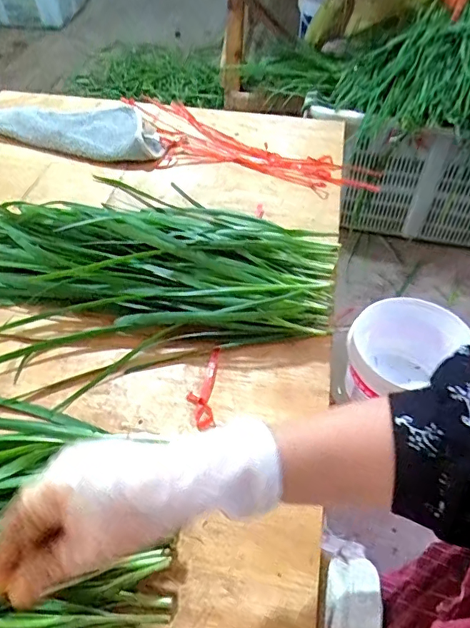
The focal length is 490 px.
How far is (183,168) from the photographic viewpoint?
705 mm

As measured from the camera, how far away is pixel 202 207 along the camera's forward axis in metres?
0.638

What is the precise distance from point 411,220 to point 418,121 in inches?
15.32

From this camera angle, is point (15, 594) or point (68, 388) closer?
point (15, 594)

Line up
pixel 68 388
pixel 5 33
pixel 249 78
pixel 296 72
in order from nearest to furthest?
pixel 68 388, pixel 296 72, pixel 249 78, pixel 5 33

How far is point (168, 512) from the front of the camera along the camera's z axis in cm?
25.9

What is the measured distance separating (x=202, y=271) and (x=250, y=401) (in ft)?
0.460

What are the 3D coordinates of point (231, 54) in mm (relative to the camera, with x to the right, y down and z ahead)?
(-13, -863, 1624)

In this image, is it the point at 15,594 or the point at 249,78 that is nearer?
the point at 15,594

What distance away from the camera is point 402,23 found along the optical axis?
125.5cm

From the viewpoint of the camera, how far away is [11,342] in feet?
1.607

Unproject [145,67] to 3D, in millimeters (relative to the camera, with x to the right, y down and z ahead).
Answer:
(-392, -1076, 2131)

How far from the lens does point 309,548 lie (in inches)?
14.29

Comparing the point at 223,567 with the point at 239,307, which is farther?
the point at 239,307

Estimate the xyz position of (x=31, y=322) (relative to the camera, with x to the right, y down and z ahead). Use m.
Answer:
(-0.212, 0.009, 0.508)

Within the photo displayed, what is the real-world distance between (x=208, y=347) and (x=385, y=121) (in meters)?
0.902

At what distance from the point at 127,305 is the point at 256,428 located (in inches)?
10.01

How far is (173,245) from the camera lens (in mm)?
502

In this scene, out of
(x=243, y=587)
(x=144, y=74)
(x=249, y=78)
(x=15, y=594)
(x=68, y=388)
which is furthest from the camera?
(x=144, y=74)

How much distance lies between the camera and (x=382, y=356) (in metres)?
1.145

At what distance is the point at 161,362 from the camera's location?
0.480 m

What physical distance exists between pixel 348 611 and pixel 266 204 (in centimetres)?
46.3

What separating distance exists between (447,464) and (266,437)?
4.15 inches
